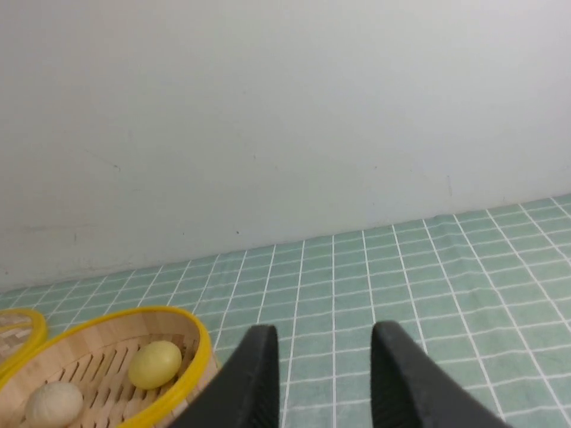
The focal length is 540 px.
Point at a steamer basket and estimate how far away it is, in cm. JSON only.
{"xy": [82, 358], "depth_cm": 64.3}
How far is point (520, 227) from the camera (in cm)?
75.8
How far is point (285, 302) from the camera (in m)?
0.717
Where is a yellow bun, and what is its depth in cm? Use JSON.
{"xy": [156, 361], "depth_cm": 55.7}
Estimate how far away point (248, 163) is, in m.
0.834
